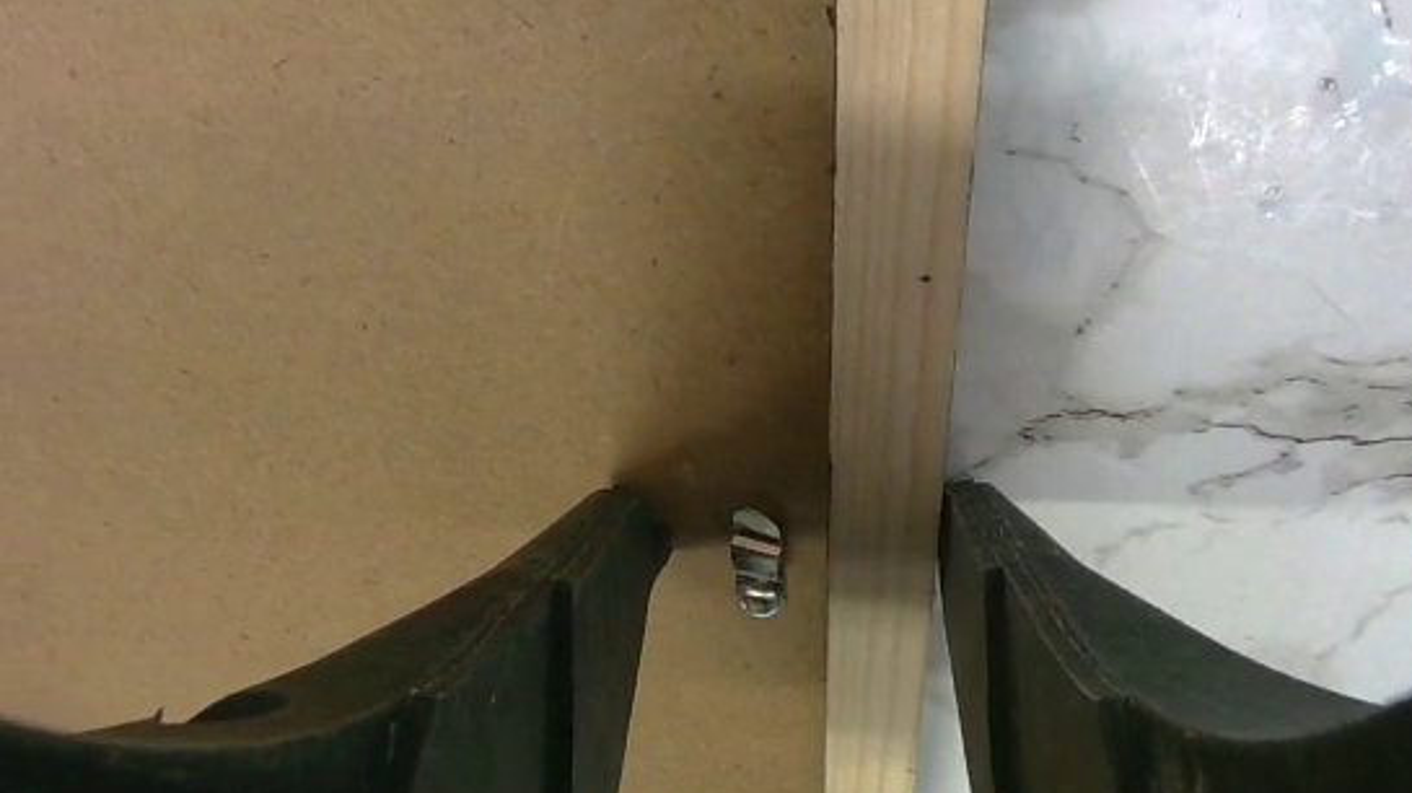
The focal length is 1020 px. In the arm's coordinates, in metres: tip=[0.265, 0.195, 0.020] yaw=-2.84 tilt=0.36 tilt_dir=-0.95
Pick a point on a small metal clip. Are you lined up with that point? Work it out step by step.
Small metal clip: pixel (757, 537)
Going straight down, the gripper lands at: (797, 500)
Offset right in the image ≈ -0.006 m
Offset up in the image ≈ -0.007 m
Image right, in the arm's axes = (cos(yaw), sin(yaw)) = (cos(-2.84), sin(-2.84)) = (-0.955, -0.297)
Image up, in the arm's axes = (-sin(yaw), cos(yaw)) = (0.297, -0.955)
Move = offset right * image right + offset up * image up = -0.006 * (-0.955, -0.297) + (-0.007) * (0.297, -0.955) = (0.004, 0.008) m
New position = tip + move = (0.265, 0.195) + (0.004, 0.008) = (0.269, 0.203) m
Length of the move = sqrt(0.004^2 + 0.008^2) = 0.009 m
Lined up (within 0.02 m)? 0.009 < 0.02, so yes
